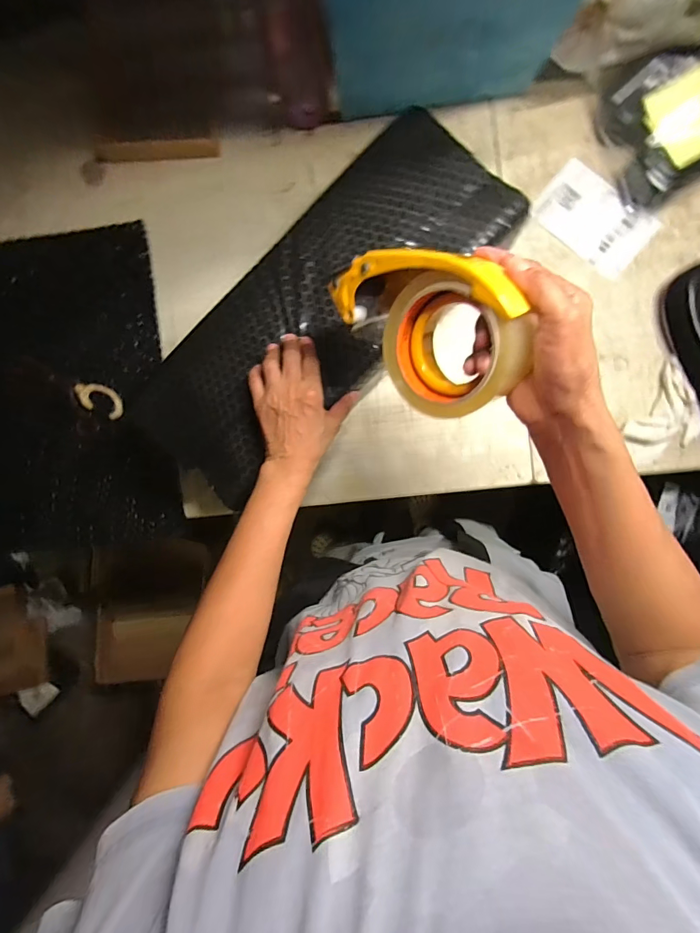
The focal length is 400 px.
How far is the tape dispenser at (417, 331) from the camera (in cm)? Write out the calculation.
Endpoints: (335, 307), (531, 308)
Real span ~ 14.8 cm
Span in the image = sqrt((531 - 335)**2 + (308 - 307)**2) = 196 px
Depth = focal length * real span / span in the image = 400 * 14.8 / 196 = 30.2 cm
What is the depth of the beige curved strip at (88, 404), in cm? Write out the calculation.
Endpoints: (72, 389), (123, 409)
Real span ~ 8.1 cm
Span in the image = sqrt((123 - 72)**2 + (409 - 389)**2) = 55 px
Depth = focal length * real span / span in the image = 400 * 8.1 / 55 = 58.9 cm
